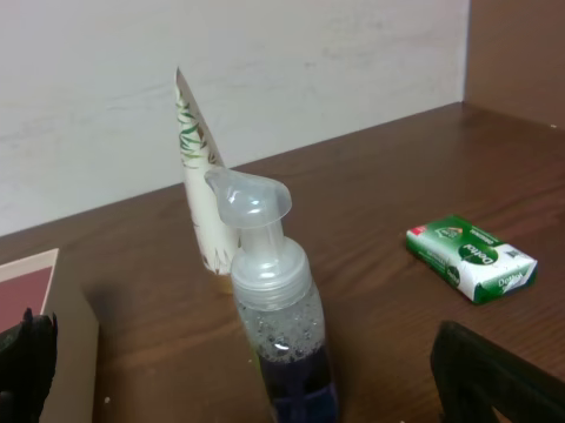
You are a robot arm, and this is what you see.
**With respect to the gripper, is the soap box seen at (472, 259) located on the left or on the right?
(a) left
(b) right**
b

**Work out how far left or right the pump bottle is from the claw. Roughly is fine.**
16 millimetres right

**Which way, and how far, should the hand shift sideways to be centered on the white tube?
(a) 36 millimetres left
(b) 36 millimetres right**
a

